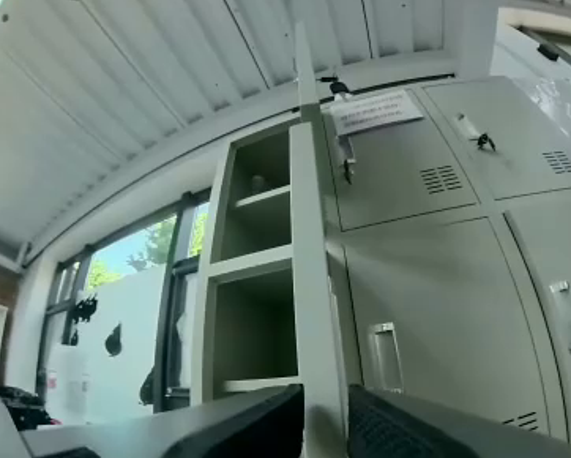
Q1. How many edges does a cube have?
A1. A cube has twelve edges.

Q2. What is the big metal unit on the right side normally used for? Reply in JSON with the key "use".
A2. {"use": "storing belongings or documents"}

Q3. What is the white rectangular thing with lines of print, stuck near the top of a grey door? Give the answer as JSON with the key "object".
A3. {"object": "paper label"}

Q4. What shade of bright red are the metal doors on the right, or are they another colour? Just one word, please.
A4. Grey

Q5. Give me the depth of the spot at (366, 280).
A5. 36 cm

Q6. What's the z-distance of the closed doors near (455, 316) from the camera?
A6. 27 cm

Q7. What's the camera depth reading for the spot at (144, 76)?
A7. 148 cm

